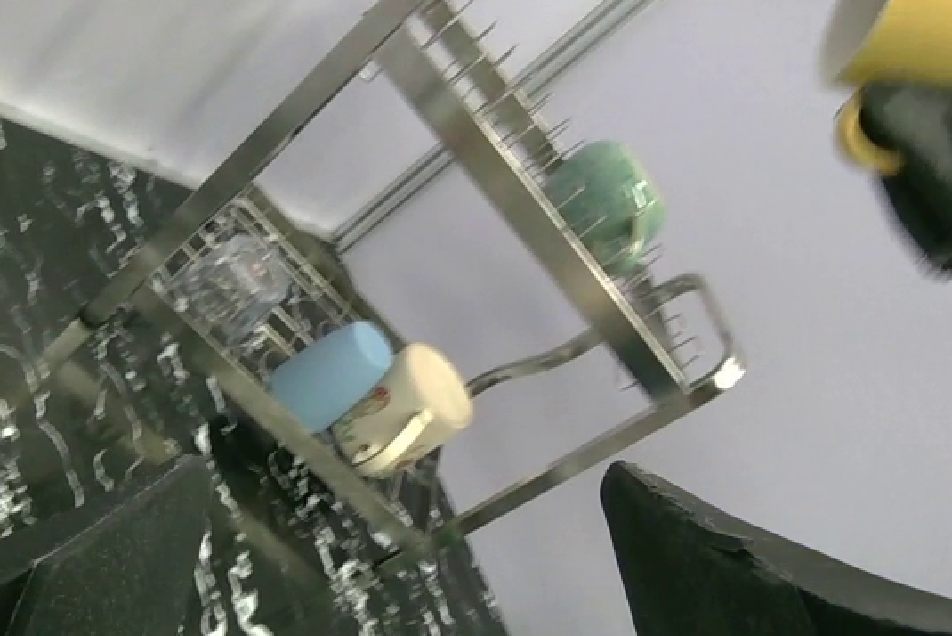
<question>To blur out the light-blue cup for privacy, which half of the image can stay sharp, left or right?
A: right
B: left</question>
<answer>A</answer>
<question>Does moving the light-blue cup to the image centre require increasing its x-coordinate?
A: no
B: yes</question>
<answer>B</answer>
